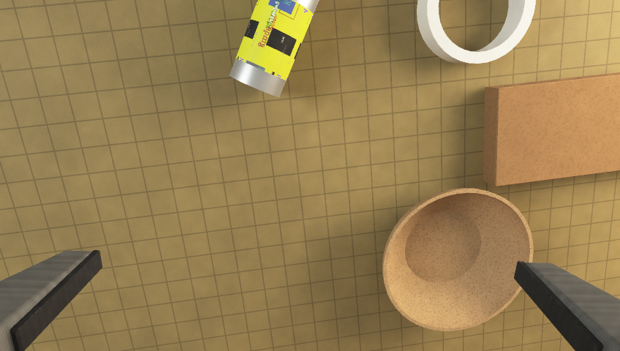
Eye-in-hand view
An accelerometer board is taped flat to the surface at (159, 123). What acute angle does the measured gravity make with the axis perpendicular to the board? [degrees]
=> 0
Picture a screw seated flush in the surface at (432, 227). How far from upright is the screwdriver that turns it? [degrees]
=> 0
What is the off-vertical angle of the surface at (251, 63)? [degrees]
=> 69
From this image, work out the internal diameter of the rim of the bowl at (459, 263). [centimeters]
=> 14
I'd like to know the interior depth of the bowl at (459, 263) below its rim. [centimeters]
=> 4
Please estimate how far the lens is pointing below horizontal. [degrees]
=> 74
